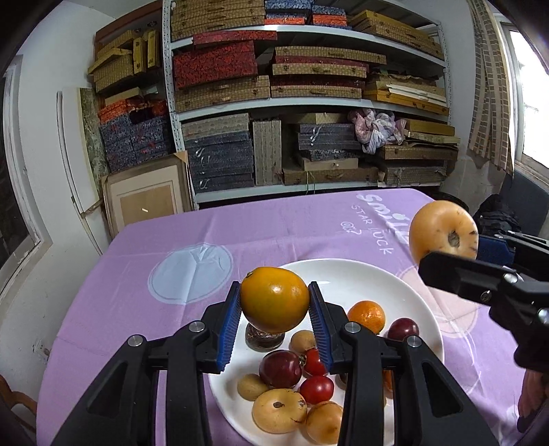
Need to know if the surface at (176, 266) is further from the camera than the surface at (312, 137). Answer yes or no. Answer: no
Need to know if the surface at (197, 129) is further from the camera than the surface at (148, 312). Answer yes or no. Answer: yes
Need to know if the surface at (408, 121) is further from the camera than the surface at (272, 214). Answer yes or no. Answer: yes
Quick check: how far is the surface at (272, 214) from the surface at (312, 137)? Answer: 837 mm
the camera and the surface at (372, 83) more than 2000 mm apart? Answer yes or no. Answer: no
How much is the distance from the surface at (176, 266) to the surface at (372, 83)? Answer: 1415 mm
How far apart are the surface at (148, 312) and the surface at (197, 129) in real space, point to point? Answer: 1097 mm
